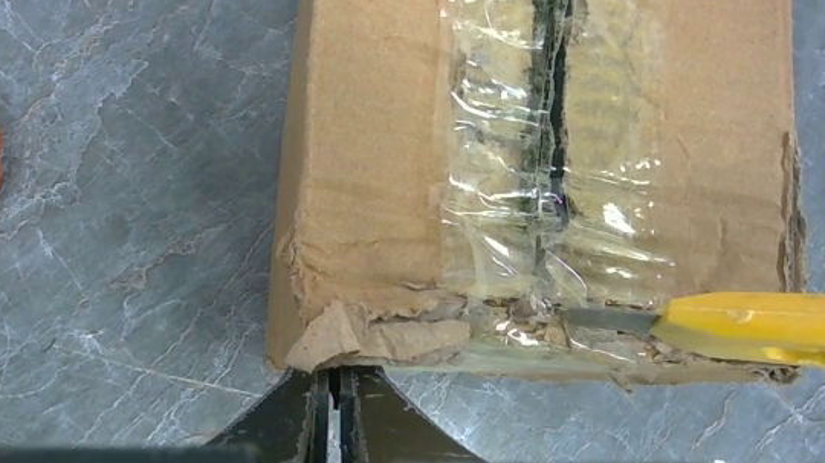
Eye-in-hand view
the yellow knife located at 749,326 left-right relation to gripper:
Right.
